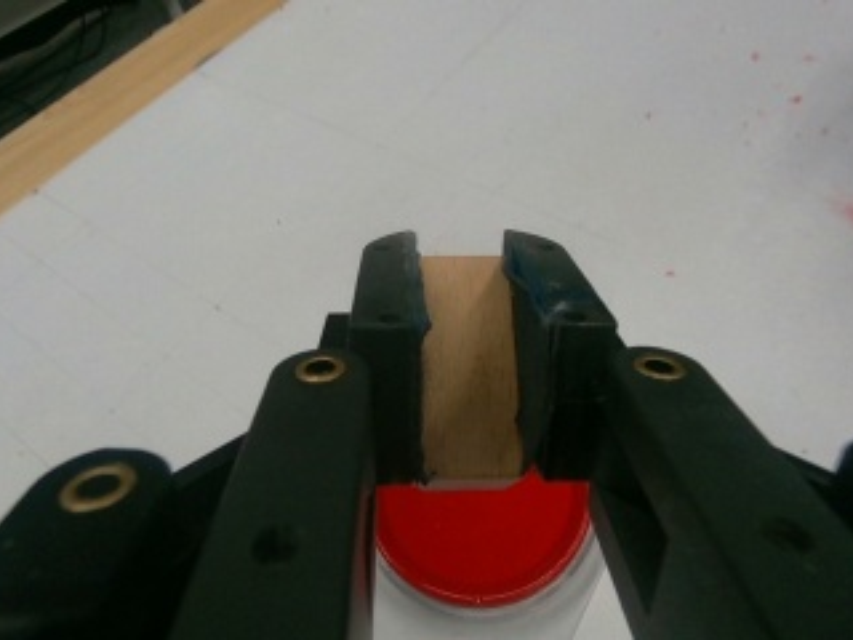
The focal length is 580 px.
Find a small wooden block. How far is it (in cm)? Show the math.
Location: (467, 366)
Endpoints: (471, 257), (471, 478)
Span in pixels = 478 - 257 = 221 px
Physical span: about 3.7 cm
Depth = focal length * physical span / span in pixels = 580 * 3.7 / 221 = 9.7 cm
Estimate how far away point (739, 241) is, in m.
0.247
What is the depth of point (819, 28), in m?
0.317
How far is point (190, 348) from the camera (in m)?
0.250
